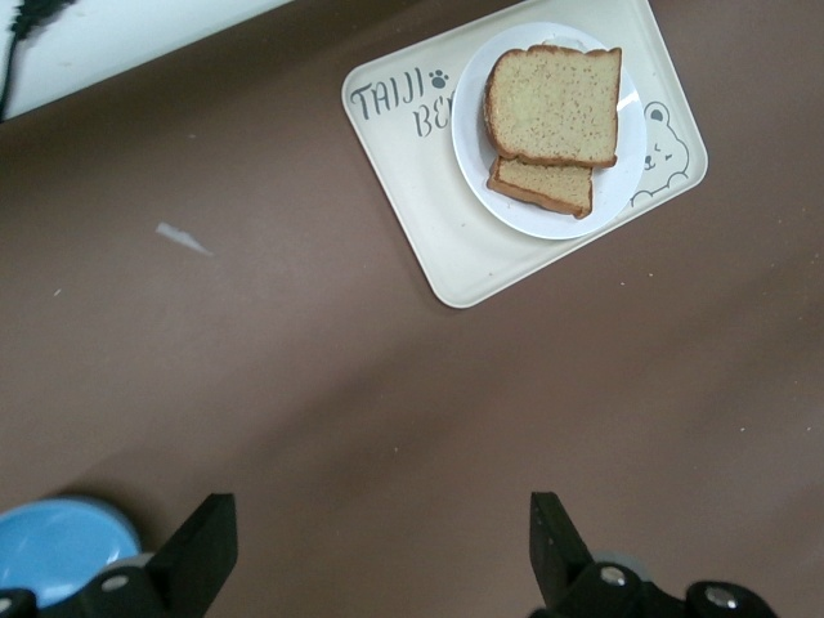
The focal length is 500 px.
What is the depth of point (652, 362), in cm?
59.0
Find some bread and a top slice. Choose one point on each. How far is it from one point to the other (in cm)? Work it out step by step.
Bread: pixel (556, 187), depth ≈ 51.9 cm
Top slice: pixel (550, 97), depth ≈ 48.8 cm
Difference in the image plane ≈ 8.3 cm
Depth difference = 51.9 - 48.8 = 3.1 cm
Straight-line distance = √(difference in the image plane² + depth difference²) = √(8.3² + 3.1²) = 8.9 cm
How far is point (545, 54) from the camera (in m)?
0.481
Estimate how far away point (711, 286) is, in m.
0.608
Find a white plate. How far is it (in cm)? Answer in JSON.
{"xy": [613, 183], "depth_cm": 57.2}
